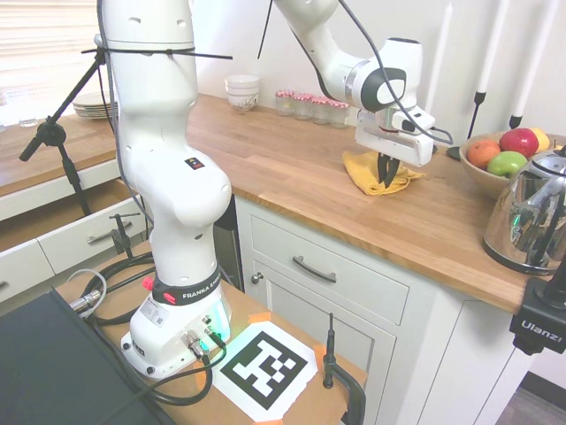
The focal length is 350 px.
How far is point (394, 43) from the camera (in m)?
0.684
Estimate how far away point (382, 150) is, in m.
0.843
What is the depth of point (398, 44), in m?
0.681
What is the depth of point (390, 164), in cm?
84.9
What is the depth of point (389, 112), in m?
0.755
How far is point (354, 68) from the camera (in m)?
0.693
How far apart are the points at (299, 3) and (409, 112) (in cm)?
35.1
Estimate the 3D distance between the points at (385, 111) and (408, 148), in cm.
10.0
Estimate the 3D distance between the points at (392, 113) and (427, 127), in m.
0.080
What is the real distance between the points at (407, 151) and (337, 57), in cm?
26.0
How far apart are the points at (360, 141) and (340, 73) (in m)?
0.215
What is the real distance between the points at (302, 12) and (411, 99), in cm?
32.7
